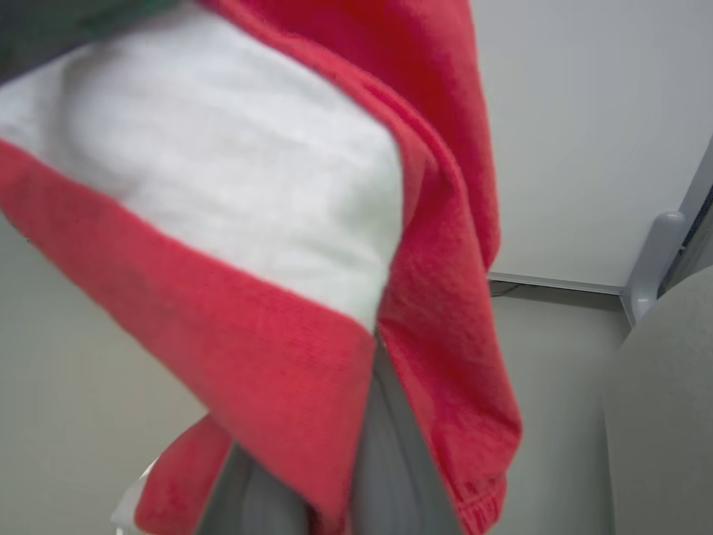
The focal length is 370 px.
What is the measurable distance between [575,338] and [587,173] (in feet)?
1.006

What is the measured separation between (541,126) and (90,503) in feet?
2.924

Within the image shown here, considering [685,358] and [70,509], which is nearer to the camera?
[685,358]

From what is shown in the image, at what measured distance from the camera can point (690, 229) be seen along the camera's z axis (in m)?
0.590

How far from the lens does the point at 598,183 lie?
0.577m

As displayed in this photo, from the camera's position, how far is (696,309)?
1.135ft

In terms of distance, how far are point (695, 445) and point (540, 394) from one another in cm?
34.4

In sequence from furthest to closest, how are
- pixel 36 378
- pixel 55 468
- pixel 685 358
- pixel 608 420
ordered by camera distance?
pixel 36 378
pixel 55 468
pixel 608 420
pixel 685 358

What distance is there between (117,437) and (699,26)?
1030mm

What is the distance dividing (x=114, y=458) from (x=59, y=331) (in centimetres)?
42.8

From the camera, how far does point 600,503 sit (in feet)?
1.592

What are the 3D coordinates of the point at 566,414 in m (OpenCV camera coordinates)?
(0.328, 0.231, 0.585)

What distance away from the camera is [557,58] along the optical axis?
1.613ft

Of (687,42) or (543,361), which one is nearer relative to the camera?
(687,42)

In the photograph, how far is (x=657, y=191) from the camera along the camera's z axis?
22.07 inches

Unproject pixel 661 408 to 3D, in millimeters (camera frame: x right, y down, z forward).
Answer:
(279, 129, 339)

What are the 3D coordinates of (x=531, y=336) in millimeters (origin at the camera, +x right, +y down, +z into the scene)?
(329, 132, 708)

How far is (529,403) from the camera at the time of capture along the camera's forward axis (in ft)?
1.980

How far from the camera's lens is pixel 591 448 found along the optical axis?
0.541 m

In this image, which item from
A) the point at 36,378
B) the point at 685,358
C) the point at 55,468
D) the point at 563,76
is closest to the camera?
the point at 685,358

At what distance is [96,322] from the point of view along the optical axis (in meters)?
0.829

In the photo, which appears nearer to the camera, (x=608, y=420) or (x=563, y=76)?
(x=608, y=420)

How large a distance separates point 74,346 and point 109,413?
246mm
